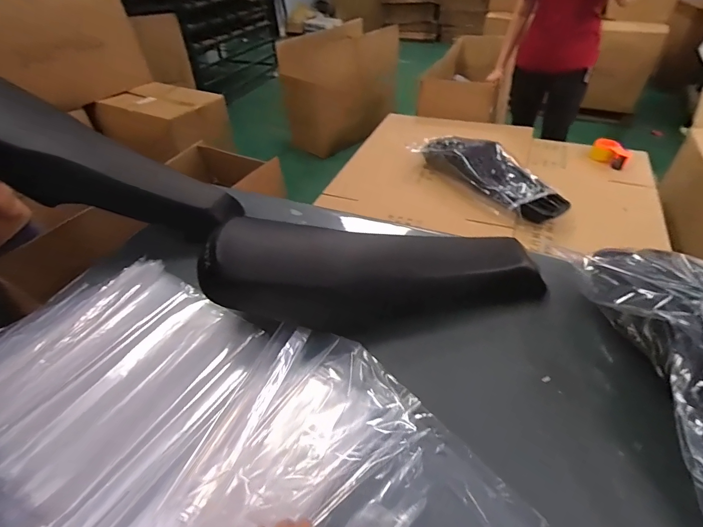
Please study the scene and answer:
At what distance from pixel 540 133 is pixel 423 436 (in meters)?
1.743

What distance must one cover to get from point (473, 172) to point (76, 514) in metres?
1.249

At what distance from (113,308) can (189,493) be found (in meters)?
0.416

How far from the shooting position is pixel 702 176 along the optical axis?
1399 millimetres

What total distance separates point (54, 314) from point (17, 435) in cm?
23.5

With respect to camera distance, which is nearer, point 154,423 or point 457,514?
point 457,514

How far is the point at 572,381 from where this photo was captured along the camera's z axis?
0.645m

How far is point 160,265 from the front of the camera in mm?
794

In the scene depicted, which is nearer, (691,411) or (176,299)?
(691,411)

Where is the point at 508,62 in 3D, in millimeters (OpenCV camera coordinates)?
(710, -910, 1721)

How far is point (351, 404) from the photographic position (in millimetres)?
558

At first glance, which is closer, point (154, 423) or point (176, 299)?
point (154, 423)

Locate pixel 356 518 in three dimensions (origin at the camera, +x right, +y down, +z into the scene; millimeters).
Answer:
(6, 307, 460)

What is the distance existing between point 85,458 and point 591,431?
2.435 ft

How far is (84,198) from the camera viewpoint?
1141 millimetres

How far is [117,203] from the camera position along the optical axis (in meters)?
1.220

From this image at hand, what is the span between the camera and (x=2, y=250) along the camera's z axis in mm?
1059

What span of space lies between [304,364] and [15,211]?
0.996 metres

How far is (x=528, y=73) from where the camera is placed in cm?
172.1

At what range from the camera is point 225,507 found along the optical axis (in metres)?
0.440

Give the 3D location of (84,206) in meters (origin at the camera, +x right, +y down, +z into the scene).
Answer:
(-0.811, -0.172, 1.159)

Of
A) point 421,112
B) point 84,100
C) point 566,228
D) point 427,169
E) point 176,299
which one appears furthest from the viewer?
point 84,100

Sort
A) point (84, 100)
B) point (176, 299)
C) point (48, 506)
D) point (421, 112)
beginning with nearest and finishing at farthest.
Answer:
1. point (48, 506)
2. point (176, 299)
3. point (421, 112)
4. point (84, 100)
